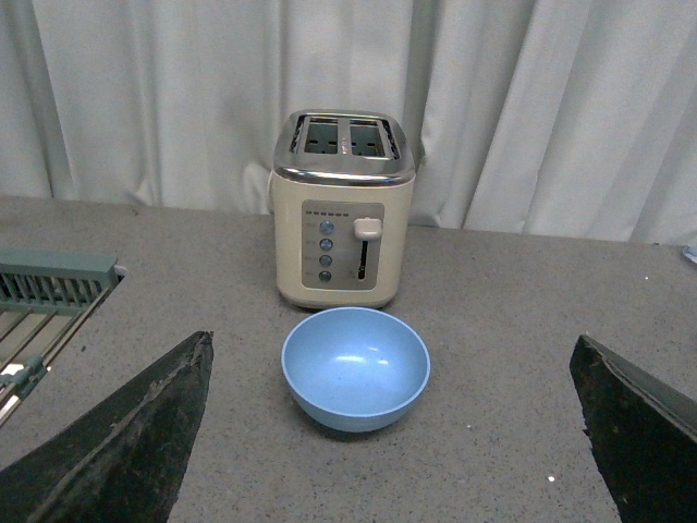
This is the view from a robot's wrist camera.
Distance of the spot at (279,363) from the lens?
45.6 cm
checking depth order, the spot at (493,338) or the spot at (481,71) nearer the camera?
The spot at (493,338)
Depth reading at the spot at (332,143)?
53.4 cm
